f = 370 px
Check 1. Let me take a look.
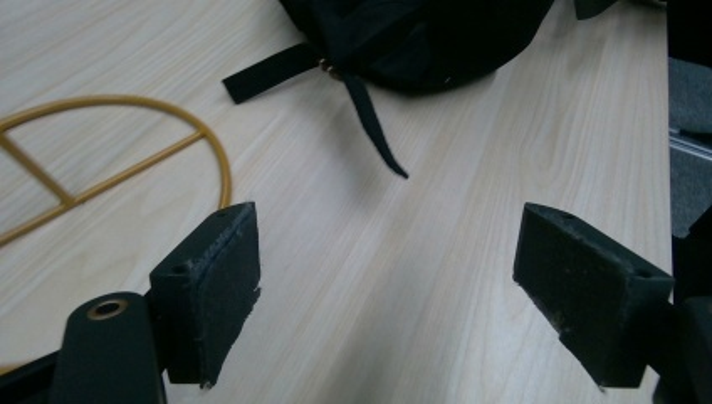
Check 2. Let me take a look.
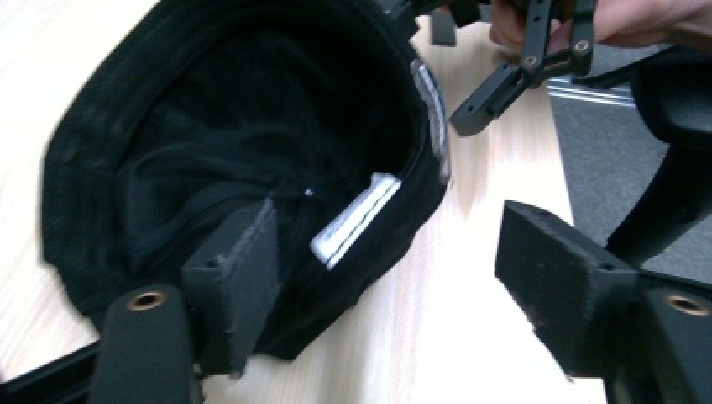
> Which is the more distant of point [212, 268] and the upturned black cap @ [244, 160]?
Of point [212, 268] and the upturned black cap @ [244, 160], the more distant from the viewpoint is the upturned black cap @ [244, 160].
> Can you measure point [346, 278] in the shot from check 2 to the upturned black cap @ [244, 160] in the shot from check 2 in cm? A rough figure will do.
Taking depth into account, point [346, 278] in the shot from check 2 and the upturned black cap @ [244, 160] in the shot from check 2 are 10 centimeters apart.
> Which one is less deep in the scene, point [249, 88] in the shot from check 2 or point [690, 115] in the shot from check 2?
When point [249, 88] in the shot from check 2 and point [690, 115] in the shot from check 2 are compared by distance to the camera, the closer is point [249, 88] in the shot from check 2.
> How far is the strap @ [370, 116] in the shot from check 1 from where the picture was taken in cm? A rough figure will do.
As far as I can tell, the strap @ [370, 116] in the shot from check 1 is 19 centimeters from the camera.
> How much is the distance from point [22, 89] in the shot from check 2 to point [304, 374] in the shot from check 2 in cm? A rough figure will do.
The estimated distance from point [304, 374] in the shot from check 2 to point [22, 89] in the shot from check 2 is 29 centimeters.
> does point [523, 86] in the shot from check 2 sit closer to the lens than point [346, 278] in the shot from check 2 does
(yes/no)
no
